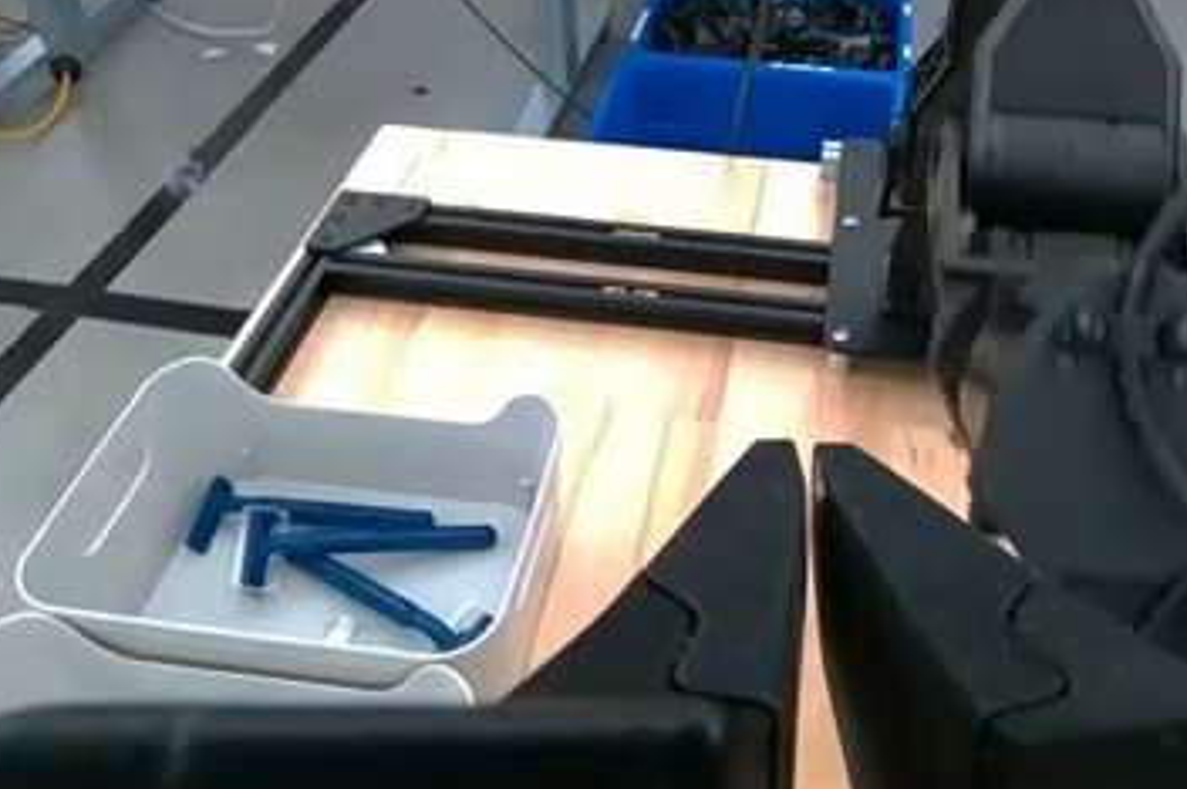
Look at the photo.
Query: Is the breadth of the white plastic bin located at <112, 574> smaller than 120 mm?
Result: no
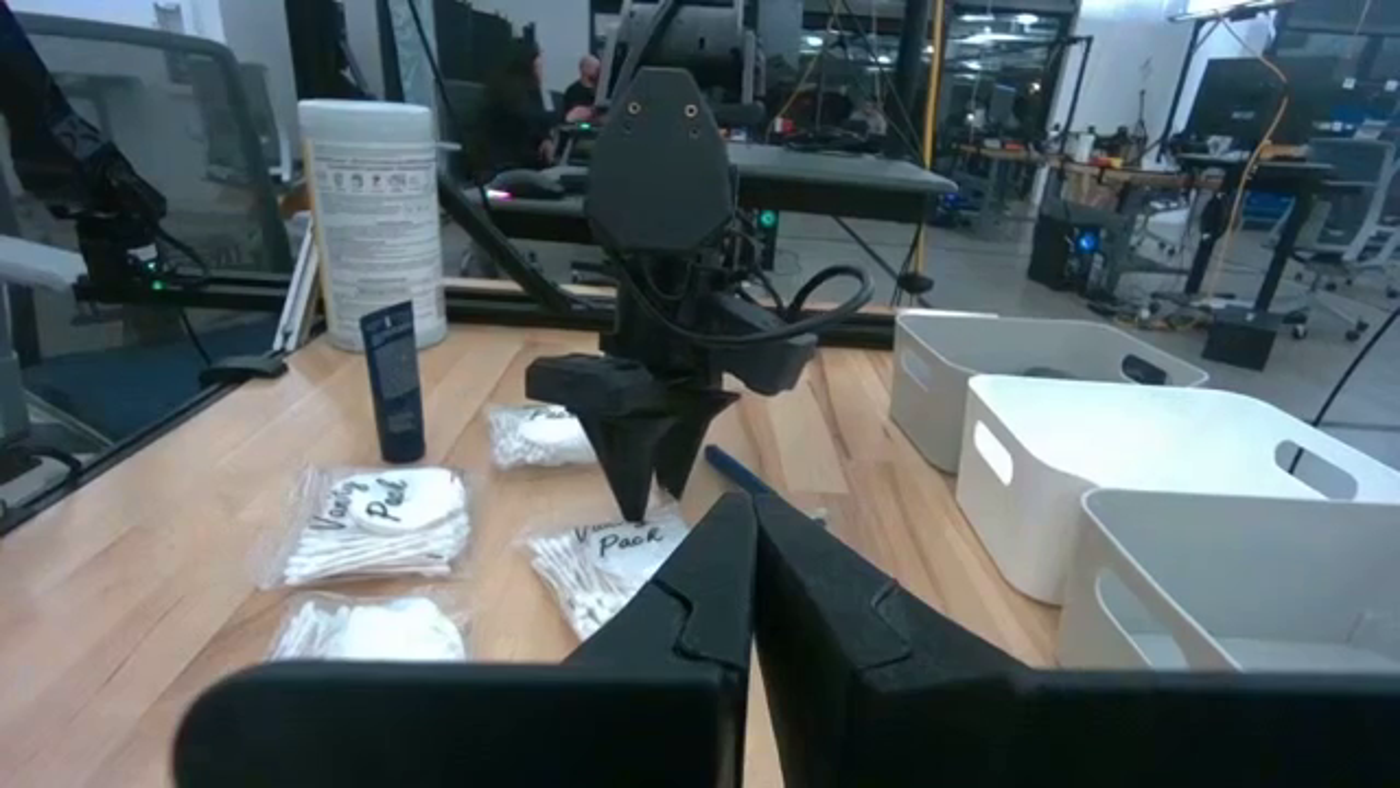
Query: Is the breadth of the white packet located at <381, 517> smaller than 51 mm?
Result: no
